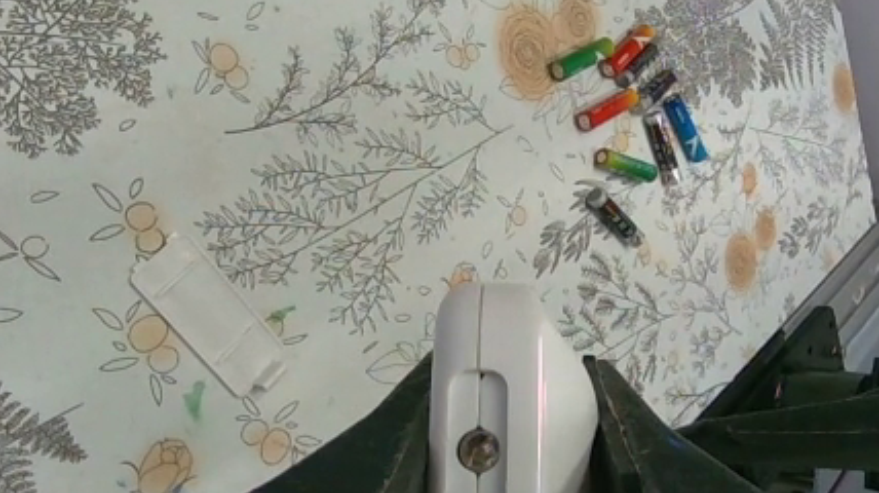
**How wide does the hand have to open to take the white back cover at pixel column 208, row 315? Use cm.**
2.3 cm

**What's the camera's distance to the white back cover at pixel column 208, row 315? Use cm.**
26.6 cm

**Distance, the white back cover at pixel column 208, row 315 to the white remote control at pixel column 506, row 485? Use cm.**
20.3 cm

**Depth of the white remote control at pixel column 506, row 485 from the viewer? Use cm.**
9.3 cm

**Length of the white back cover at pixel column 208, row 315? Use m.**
0.060 m

